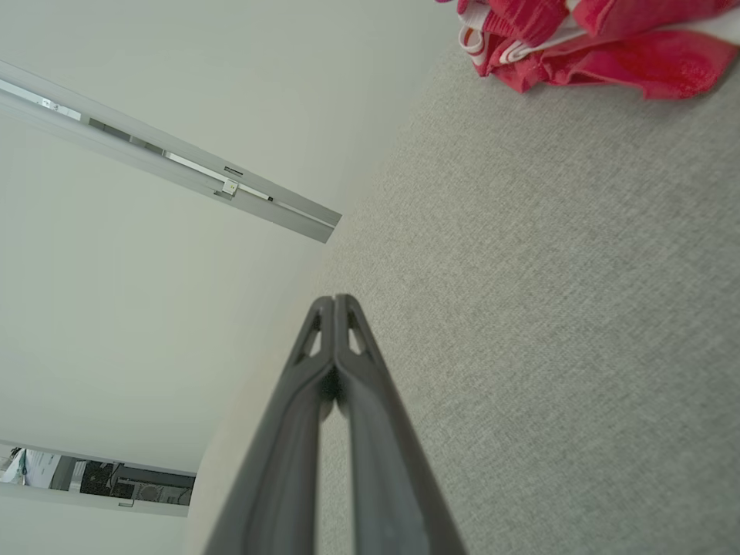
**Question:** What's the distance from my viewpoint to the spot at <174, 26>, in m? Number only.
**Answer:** 0.554

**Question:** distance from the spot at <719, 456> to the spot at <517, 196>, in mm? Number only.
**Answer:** 137

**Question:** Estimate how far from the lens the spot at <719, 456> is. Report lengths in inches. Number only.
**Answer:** 4.8

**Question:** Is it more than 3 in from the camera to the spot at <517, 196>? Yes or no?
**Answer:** Yes

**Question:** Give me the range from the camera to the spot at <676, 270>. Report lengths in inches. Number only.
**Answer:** 5.7

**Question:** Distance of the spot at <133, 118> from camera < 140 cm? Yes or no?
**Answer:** Yes

